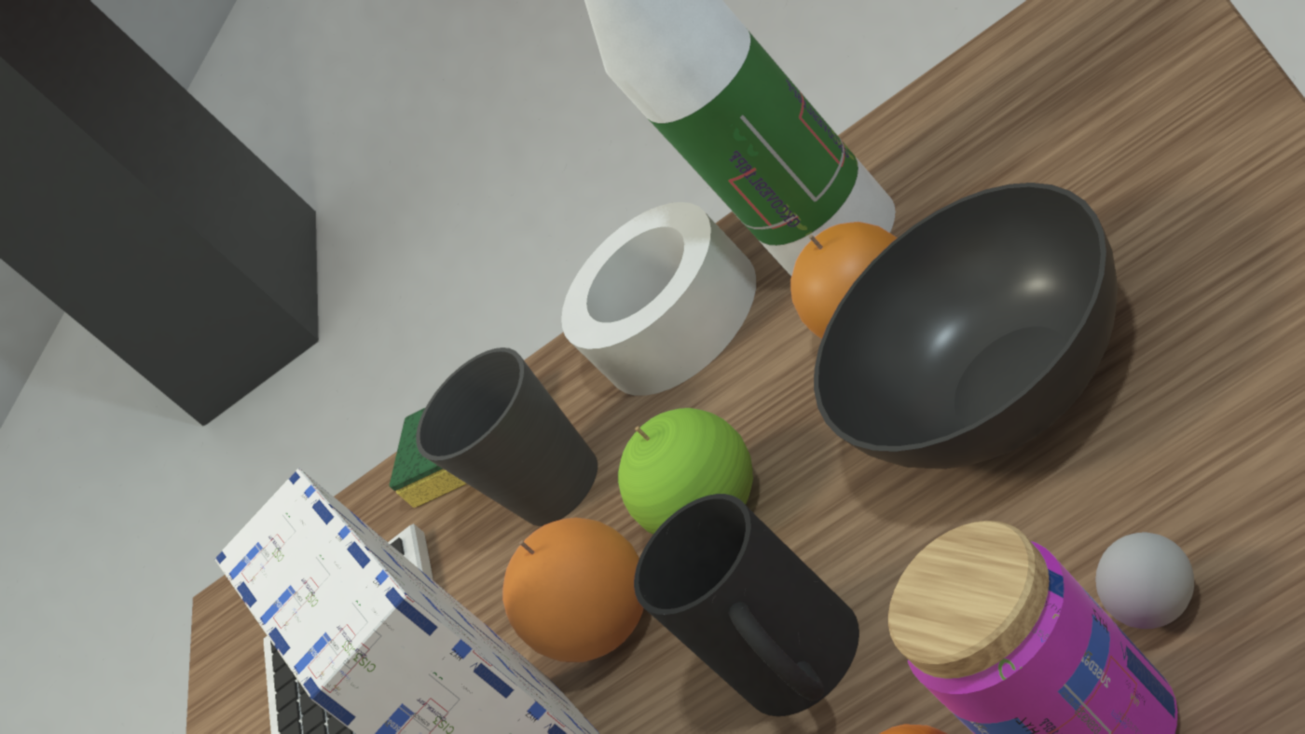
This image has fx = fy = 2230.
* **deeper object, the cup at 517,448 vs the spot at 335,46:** the spot at 335,46
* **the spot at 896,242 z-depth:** 1.20 metres
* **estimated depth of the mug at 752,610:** 1.07 metres
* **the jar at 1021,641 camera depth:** 0.89 metres
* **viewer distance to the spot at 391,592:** 1.02 metres
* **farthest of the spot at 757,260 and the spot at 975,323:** the spot at 757,260
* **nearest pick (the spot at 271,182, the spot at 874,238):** the spot at 874,238
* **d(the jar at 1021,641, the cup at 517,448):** 0.48 metres
